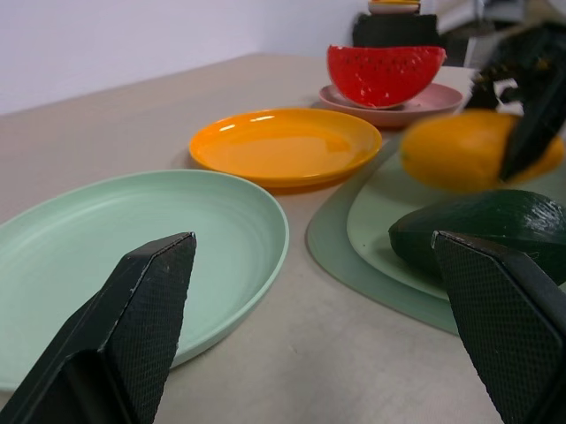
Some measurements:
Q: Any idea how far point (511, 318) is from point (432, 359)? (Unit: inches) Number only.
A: 4.3
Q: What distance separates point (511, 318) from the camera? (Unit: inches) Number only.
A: 2.7
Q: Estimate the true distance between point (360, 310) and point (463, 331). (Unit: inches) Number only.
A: 4.1
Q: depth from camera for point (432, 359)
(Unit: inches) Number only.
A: 6.4
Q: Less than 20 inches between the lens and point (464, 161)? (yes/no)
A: yes
